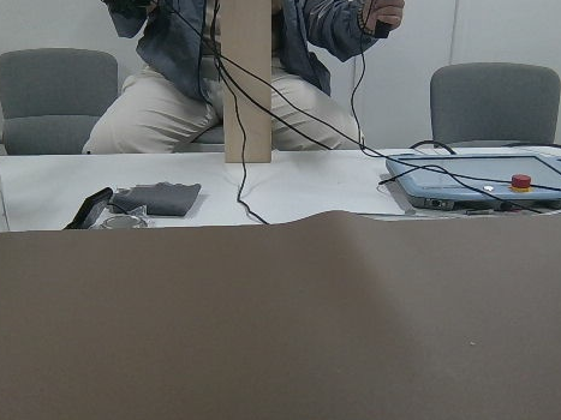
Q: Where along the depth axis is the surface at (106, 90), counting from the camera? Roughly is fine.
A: 2123 mm or so.
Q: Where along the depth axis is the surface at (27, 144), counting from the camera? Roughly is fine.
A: 2070 mm or so.
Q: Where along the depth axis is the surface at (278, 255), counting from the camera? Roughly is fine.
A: 467 mm or so.
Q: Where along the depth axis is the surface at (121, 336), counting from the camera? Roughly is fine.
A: 352 mm or so.
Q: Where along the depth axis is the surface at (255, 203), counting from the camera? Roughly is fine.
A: 897 mm or so.
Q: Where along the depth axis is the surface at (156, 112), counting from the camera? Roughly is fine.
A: 1312 mm or so.
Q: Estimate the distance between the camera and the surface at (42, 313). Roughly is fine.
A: About 377 mm.
